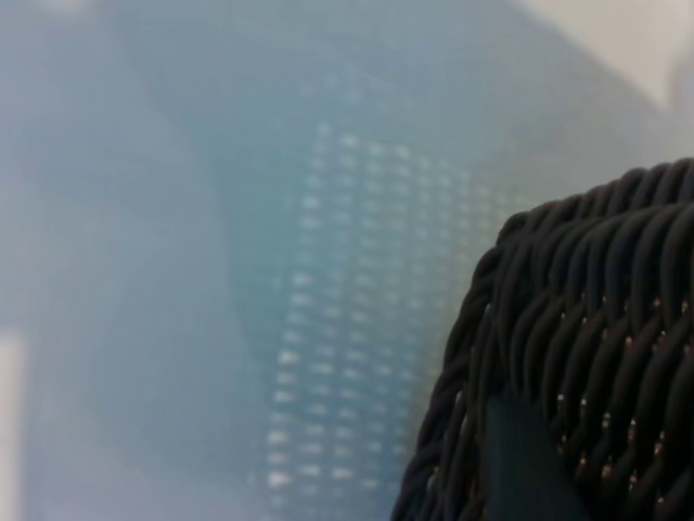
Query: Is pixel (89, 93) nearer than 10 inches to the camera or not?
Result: Yes.
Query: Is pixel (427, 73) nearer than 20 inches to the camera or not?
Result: Yes.
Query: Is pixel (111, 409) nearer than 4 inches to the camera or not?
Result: No.
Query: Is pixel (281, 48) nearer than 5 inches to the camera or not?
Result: No.
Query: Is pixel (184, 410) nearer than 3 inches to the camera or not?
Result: No.
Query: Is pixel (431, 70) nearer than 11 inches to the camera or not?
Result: Yes.
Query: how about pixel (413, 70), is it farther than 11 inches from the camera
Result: No.
